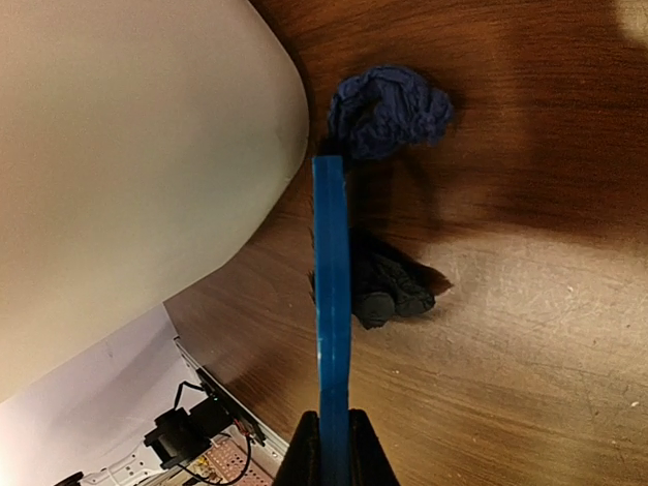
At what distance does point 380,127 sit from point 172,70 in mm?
70

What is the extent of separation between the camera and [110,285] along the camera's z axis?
10.5 cm

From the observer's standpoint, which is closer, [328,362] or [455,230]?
[328,362]

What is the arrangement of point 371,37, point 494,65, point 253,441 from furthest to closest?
1. point 253,441
2. point 371,37
3. point 494,65

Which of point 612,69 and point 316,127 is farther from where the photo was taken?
point 316,127

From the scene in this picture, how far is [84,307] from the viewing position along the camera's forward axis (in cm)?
10.1

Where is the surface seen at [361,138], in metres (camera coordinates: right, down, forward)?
(0.012, -0.035, 0.113)

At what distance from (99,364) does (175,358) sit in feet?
0.584

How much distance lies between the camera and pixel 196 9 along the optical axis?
110mm

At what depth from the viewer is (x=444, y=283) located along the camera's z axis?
12.9 centimetres

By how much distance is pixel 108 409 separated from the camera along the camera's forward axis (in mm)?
621

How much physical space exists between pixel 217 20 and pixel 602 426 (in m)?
0.221

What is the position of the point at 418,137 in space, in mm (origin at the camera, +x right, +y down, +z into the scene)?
(29, -32, 101)

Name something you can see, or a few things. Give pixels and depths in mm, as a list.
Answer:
- brush (332, 305): 77 mm
- dark blue wad (390, 110): 99 mm

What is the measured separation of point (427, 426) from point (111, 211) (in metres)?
0.187

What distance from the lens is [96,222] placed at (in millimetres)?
85

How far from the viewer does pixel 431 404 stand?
16.5cm

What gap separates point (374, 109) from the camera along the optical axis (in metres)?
0.109
